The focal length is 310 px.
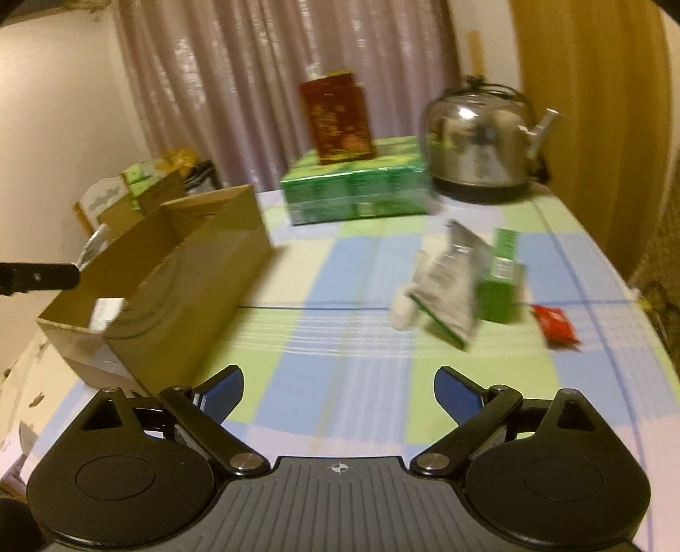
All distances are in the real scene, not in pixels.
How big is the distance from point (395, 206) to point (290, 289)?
248 mm

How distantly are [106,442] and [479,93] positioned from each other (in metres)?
0.70

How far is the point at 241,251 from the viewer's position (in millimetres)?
449

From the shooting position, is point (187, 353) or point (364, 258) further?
point (364, 258)

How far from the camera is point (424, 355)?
0.32 m

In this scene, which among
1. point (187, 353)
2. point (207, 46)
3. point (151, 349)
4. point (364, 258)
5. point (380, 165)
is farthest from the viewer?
point (207, 46)

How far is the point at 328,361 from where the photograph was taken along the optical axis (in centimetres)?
33.7

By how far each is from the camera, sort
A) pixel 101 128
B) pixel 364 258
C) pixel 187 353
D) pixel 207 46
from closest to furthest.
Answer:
1. pixel 187 353
2. pixel 364 258
3. pixel 207 46
4. pixel 101 128

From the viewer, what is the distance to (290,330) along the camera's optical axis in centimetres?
38.7

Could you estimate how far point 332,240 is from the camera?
1.787ft

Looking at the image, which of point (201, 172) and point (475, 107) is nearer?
point (475, 107)

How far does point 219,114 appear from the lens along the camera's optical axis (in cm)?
147.1

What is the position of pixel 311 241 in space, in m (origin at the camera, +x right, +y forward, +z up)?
(-0.049, 0.555, 0.092)

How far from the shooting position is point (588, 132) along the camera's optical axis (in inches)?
20.44

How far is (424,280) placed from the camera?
1.066 feet

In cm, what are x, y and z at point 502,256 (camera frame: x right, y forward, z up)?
(18.5, 32.5, 4.2)

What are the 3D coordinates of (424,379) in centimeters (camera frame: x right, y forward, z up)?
(8.3, 29.3, -8.3)

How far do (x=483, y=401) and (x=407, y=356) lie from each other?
235 millimetres

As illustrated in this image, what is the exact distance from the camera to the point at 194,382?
13.40 inches

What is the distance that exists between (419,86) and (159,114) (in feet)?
5.05

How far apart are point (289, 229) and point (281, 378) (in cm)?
35.9

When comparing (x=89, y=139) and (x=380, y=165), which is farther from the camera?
(x=89, y=139)

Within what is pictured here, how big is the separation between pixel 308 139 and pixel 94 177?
1313 mm
